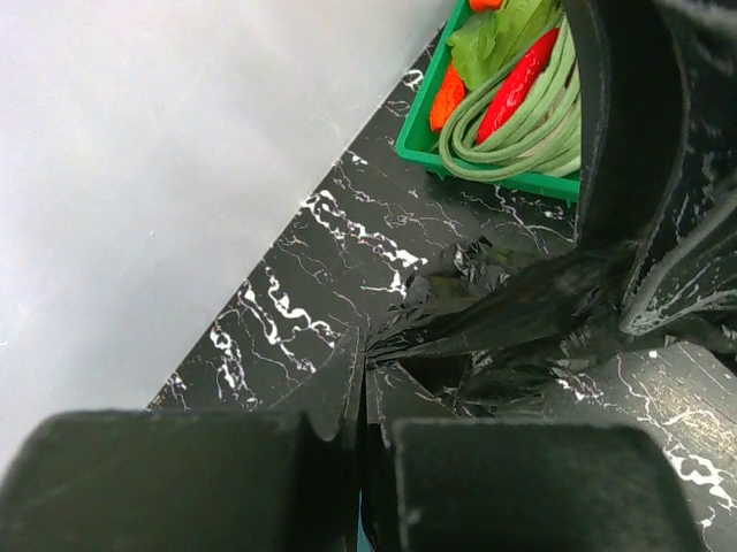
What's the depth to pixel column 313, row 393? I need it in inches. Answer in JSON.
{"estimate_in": 3.4}
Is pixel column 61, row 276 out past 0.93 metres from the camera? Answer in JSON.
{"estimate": false}
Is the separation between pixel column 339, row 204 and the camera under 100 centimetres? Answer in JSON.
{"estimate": true}
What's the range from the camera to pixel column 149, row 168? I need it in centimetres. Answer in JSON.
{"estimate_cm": 45.5}
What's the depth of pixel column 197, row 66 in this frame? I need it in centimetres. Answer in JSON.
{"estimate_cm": 42.8}
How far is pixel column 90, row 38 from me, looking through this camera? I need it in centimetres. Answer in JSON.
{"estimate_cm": 35.9}
